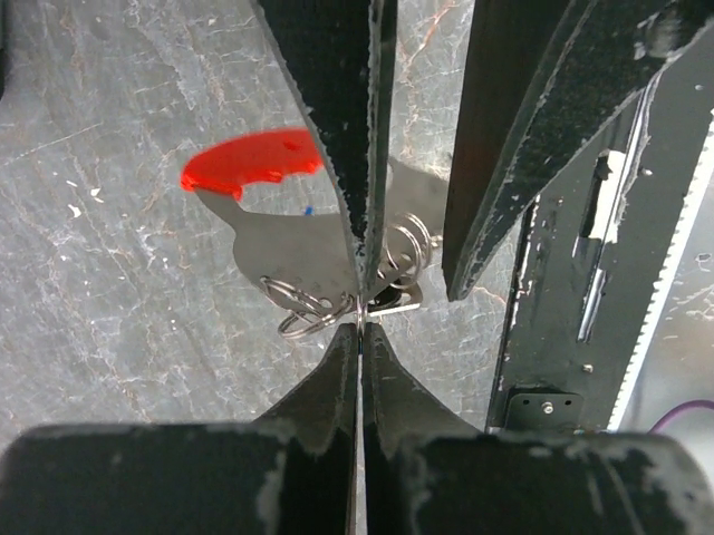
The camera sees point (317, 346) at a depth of 43.5 cm.
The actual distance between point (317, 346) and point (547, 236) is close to 21.7 cm.
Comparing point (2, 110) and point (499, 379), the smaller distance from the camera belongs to point (2, 110).
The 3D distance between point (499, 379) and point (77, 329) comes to 38.7 cm.
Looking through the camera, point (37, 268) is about 40.5 cm away.
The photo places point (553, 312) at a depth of 41.2 cm.
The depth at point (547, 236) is 38.1 cm.
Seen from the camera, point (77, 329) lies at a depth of 43.3 cm.
